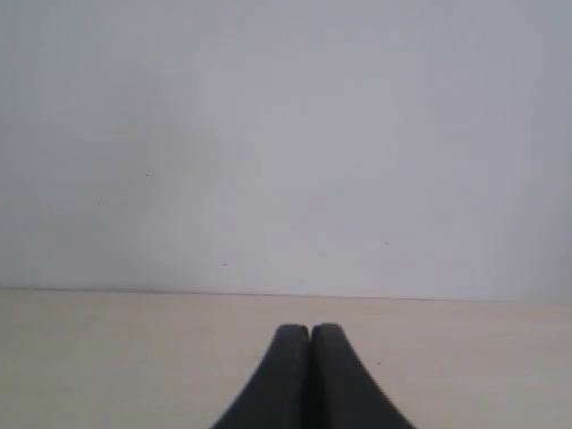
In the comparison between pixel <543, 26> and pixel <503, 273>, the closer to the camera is pixel <543, 26>.
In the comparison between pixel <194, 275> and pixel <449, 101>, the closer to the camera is pixel <449, 101>.
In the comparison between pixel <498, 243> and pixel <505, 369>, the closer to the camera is pixel <505, 369>.
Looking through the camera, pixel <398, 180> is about 0.677m away.
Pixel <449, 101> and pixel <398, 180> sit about 0.111m from each other.
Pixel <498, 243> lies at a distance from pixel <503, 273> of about 0.045m.
